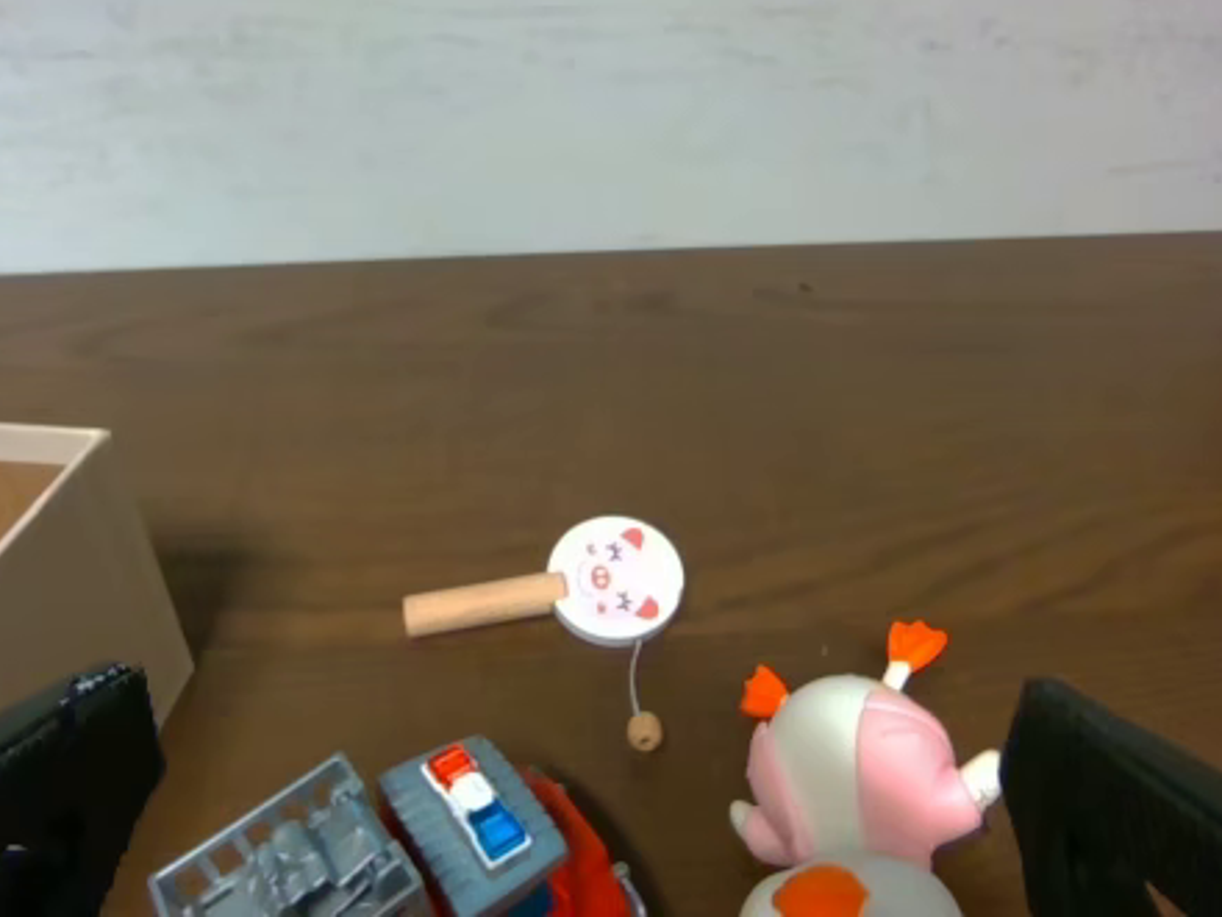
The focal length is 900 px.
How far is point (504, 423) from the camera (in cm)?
44.4
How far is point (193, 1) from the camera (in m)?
0.516
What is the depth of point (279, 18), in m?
0.524
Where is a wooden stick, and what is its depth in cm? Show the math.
Position in the image: (509, 598)
Endpoints: (403, 617), (565, 590)
Apparent size = √((565 − 403)² + (617 − 590)²) = 164 px
Actual size ≈ 5.8 cm
Depth = focal length × actual size / apparent size = 900 × 5.8 / 164 = 31.8 cm
